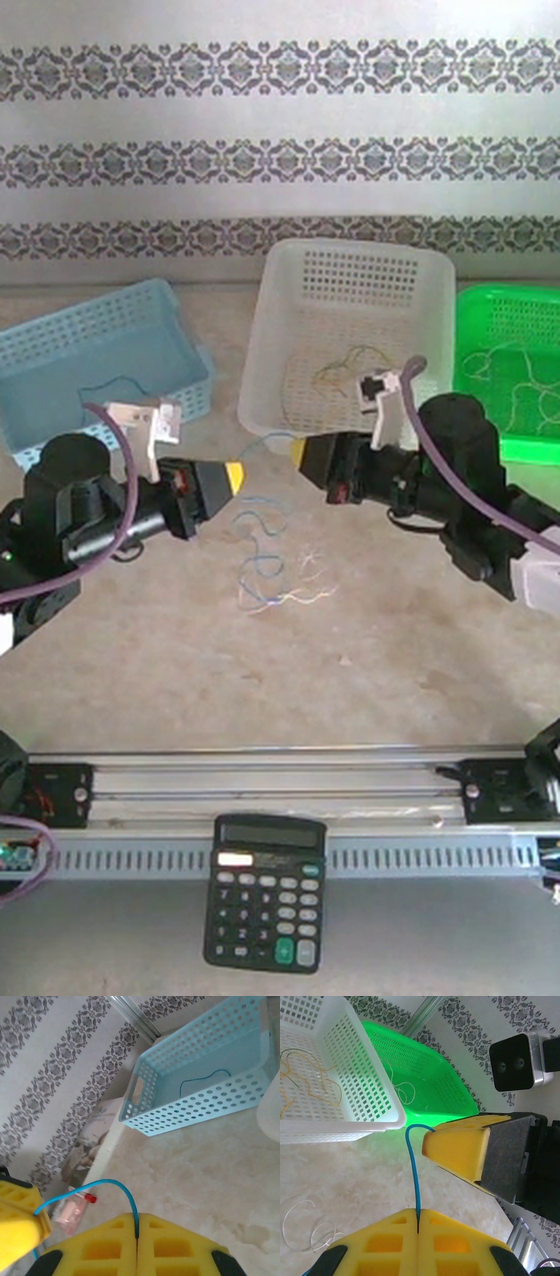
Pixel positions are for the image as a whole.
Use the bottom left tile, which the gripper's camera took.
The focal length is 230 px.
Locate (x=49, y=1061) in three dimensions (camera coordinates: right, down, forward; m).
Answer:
(-0.261, -0.215, 0.656)

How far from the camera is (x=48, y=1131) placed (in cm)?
68.4

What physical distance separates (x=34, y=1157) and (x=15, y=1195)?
0.582m

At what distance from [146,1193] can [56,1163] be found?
1.276ft

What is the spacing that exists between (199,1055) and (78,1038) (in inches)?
14.77

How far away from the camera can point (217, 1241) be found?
30.2 cm

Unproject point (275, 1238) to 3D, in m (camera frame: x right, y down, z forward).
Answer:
(0.153, 0.116, 0.259)

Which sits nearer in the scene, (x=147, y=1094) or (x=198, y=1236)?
(x=198, y=1236)

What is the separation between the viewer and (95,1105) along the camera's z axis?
29.70 inches

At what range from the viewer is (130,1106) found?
0.511 m

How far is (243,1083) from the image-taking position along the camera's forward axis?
1.056 feet

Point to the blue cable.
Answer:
[118,1184]

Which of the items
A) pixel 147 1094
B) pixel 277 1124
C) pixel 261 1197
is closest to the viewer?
pixel 277 1124

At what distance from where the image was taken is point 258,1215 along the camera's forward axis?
0.929 feet

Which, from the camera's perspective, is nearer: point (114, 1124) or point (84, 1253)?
point (84, 1253)

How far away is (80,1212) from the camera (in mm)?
560

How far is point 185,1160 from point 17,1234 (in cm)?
32.9

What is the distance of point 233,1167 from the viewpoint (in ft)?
1.113
